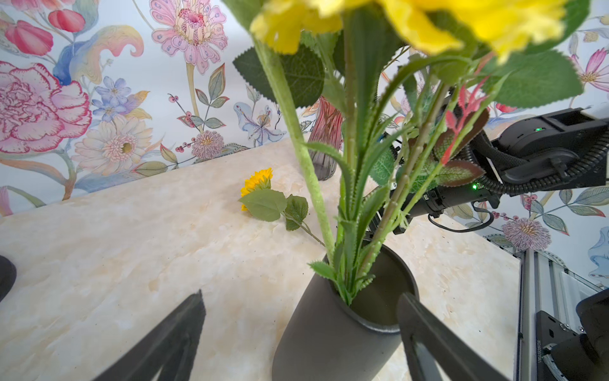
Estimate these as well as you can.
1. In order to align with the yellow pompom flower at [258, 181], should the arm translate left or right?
left
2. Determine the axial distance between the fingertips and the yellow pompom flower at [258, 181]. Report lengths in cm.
approx. 34.6 centimetres
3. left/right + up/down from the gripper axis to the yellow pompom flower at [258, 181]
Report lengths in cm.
left by 9.0 centimetres, then down by 11.0 centimetres
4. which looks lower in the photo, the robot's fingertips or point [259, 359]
point [259, 359]
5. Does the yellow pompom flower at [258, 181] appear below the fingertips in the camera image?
no
